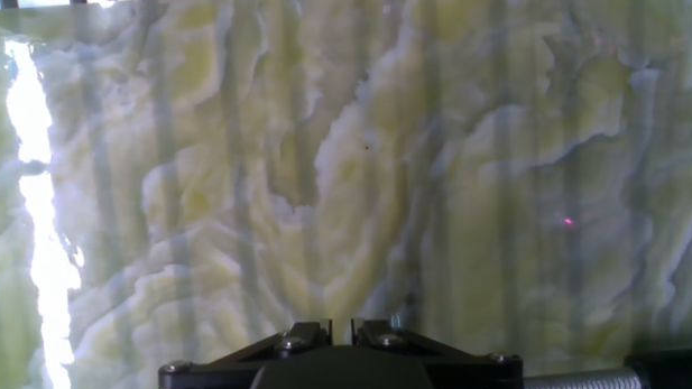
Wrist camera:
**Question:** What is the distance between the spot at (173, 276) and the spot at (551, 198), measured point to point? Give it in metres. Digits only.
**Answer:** 0.235

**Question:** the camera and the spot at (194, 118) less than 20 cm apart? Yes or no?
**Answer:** No.

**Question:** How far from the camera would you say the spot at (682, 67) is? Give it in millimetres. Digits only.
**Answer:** 296

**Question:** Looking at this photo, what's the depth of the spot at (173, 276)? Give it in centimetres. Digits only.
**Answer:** 31.2

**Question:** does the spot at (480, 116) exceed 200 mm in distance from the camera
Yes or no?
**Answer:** Yes.

